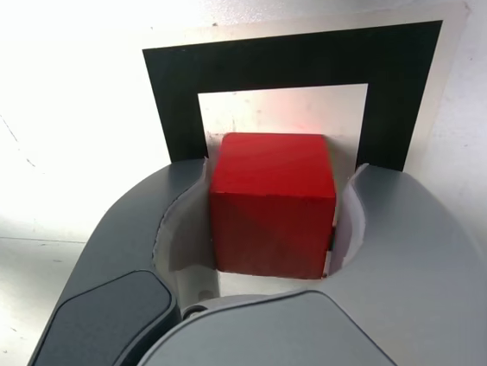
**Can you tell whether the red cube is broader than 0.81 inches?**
yes

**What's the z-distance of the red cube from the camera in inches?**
4.3 inches

